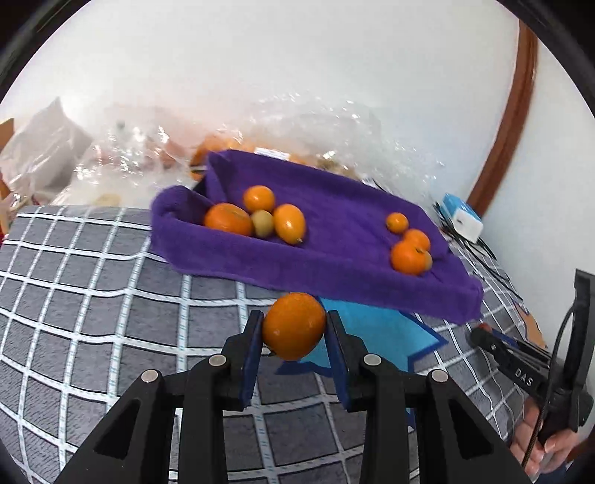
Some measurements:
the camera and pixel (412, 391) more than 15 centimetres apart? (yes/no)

no

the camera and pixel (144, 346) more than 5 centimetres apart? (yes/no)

yes

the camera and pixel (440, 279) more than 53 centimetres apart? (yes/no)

no

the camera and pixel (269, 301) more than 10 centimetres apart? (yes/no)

yes

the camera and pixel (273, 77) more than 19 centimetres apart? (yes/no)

yes

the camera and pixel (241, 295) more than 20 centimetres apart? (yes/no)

no

